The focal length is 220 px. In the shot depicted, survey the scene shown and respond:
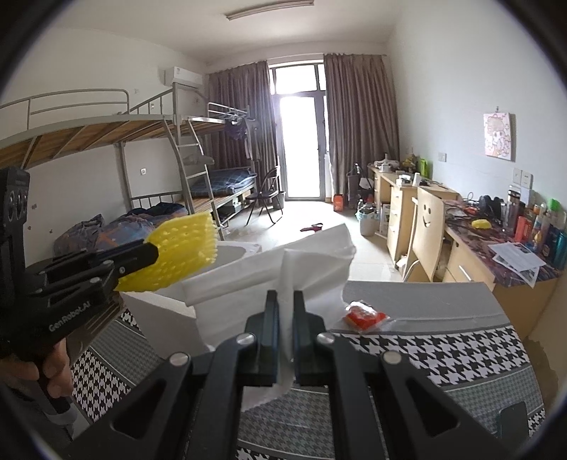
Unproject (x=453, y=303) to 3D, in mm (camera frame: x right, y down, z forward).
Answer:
(374, 137, 354)

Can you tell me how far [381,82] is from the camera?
8.306 feet

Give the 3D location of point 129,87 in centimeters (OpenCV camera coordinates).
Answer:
(-192.4, -192.2, 164.7)

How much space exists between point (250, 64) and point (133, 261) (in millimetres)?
4139

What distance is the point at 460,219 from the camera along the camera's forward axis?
2.533ft

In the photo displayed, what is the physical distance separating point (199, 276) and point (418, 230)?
126.1 cm

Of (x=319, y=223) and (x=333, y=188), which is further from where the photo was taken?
(x=333, y=188)

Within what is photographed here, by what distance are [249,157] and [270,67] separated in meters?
1.80

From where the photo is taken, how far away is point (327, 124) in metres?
3.17

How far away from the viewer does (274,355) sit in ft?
0.23

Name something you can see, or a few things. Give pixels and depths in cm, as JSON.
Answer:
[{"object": "houndstooth-covered table", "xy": [443, 347], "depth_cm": 26.7}]

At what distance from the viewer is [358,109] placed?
112.37 inches

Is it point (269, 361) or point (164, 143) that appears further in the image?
point (164, 143)

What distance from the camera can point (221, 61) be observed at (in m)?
2.86

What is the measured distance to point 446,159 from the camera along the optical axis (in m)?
1.46

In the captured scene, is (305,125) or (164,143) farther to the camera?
(305,125)

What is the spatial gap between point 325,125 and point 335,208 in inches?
56.64

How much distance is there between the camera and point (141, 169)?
2214 millimetres
